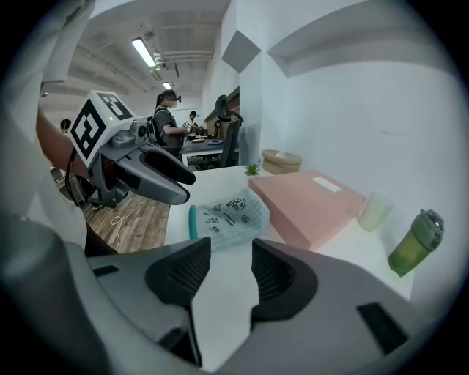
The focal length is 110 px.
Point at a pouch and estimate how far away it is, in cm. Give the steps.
Location: (231, 214)
Endpoints: (221, 199), (236, 245)
Size in the image = √((236 - 221)² + (245 - 199)²) = 48 px
Real size ≈ 10.9 cm
Distance = focal length · real size / size in the image = 110 · 10.9 / 48 = 25.0 cm
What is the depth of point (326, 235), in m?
0.149
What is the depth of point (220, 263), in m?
0.175
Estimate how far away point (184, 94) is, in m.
3.721
